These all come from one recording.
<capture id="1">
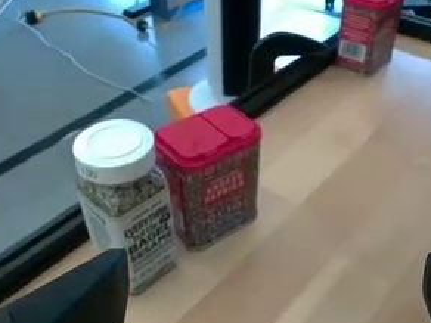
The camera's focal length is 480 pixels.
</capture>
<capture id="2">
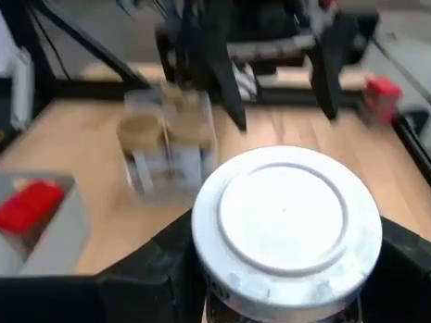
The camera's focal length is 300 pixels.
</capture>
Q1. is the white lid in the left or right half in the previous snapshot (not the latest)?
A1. Left.

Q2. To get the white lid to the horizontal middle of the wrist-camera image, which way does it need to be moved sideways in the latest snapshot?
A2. Left.

